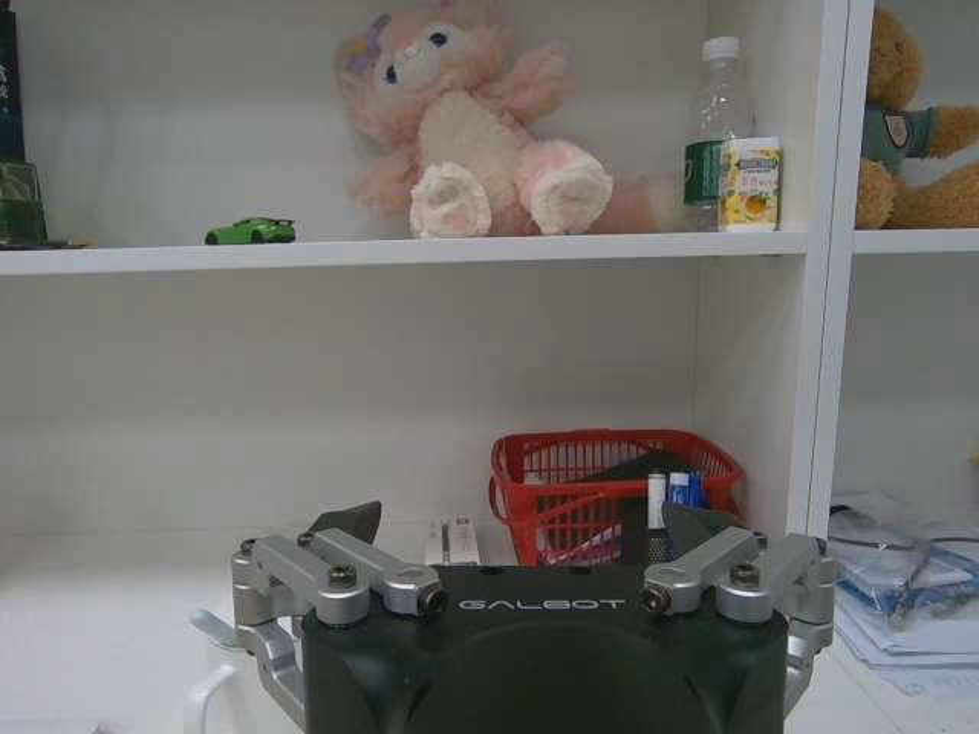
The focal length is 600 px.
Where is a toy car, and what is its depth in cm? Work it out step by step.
Location: (256, 230)
Opposite edges: (208, 232), (294, 229)
Size in the image = sqrt((294 - 208)**2 + (232 - 229)**2) = 86 px
True size ~ 7.8 cm
Distance = focal length * true size / size in the image = 600 * 7.8 / 86 = 54.4 cm
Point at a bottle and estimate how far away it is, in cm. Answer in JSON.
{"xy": [722, 106], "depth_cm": 55.6}
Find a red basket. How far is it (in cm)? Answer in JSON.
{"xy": [562, 523], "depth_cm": 58.7}
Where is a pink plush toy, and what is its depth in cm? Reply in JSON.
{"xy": [426, 87], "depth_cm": 57.6}
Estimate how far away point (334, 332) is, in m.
0.722
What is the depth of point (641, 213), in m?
0.635
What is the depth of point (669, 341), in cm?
73.5
